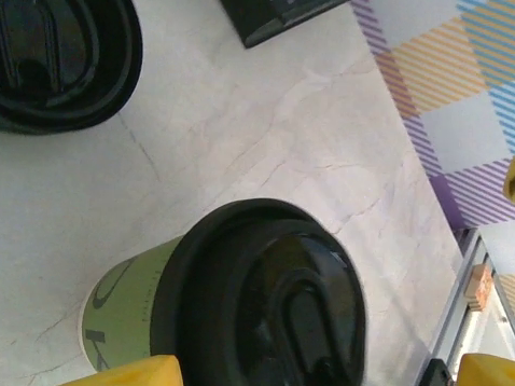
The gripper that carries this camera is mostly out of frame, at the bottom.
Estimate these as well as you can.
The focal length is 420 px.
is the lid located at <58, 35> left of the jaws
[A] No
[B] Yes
B

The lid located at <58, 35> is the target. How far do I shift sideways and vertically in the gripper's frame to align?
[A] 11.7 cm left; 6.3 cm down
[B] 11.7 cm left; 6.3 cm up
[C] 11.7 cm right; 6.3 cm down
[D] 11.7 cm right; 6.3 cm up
B

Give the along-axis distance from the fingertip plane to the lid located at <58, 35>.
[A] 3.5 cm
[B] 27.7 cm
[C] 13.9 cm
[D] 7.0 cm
C

